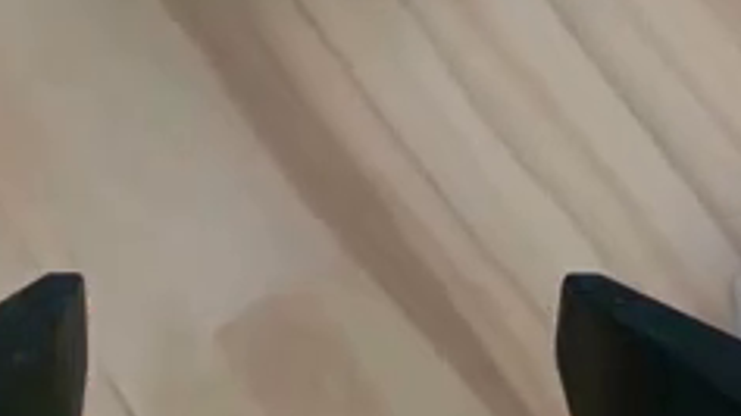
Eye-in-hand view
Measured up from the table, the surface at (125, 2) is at zero centimetres.
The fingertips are thirty-three centimetres off the table.
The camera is forty-five centimetres above the table.
